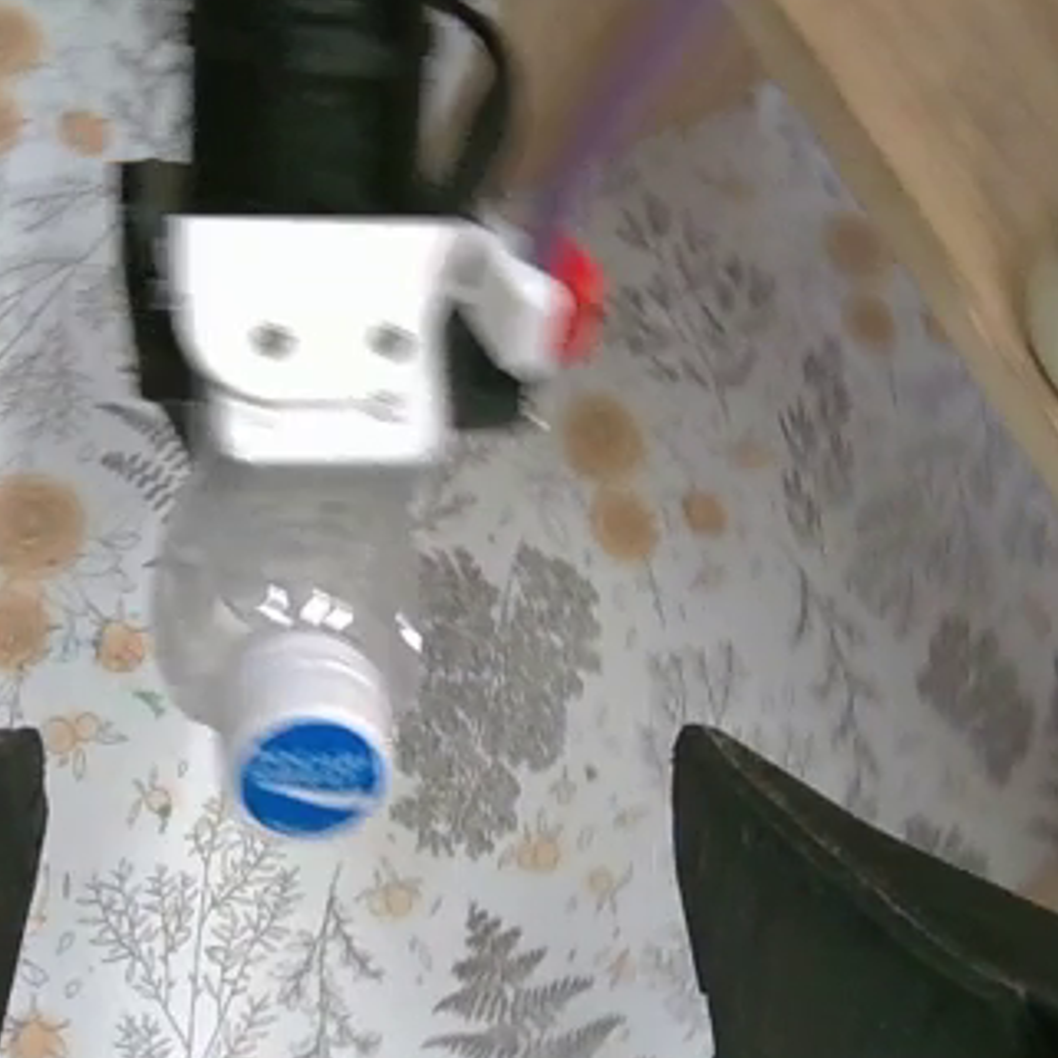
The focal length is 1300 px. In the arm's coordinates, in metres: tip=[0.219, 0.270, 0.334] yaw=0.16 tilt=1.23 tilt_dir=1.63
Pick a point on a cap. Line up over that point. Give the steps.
Cap: pixel (311, 720)
Where the gripper would land: (126, 961)
Offset right in the image ≈ 0.007 m
Offset up in the image ≈ 0.020 m
Image right, in the arm's axes = (cos(yaw), sin(yaw)) = (cos(0.16), sin(0.16)) = (0.987, 0.159)
Image up, in the arm's axes = (-sin(yaw), cos(yaw)) = (-0.159, 0.987)
Move = offset right × image right + offset up × image up = 0.007 × (0.987, 0.159) + 0.020 × (-0.159, 0.987) = (0.004, 0.021) m
New position = tip + move = (0.219, 0.270) + (0.004, 0.021) = (0.223, 0.291) m
Length of the move = √(0.004² + 0.021²) = 0.021 m
Lined up before moving (within 0.02 m)? 0.021 ≥ 0.02, so no
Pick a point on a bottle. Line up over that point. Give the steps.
Bottle: pixel (288, 644)
Where the gripper would land: (126, 961)
Offset right in the image ≈ 0.005 m
Offset up in the image ≈ 0.036 m
Image right, in the arm's axes = (cos(yaw), sin(yaw)) = (cos(0.16), sin(0.16)) = (0.987, 0.159)
Image up, in the arm's axes = (-sin(yaw), cos(yaw)) = (-0.159, 0.987)
Move = offset right × image right + offset up × image up = 0.005 × (0.987, 0.159) + 0.036 × (-0.159, 0.987) = (-0.001, 0.036) m
New position = tip + move = (0.219, 0.270) + (-0.001, 0.036) = (0.218, 0.306) m
Length of the move = √((-0.001)² + 0.036²) = 0.036 m
Lined up before moving (within 0.02 m)? 0.036 ≥ 0.02, so no
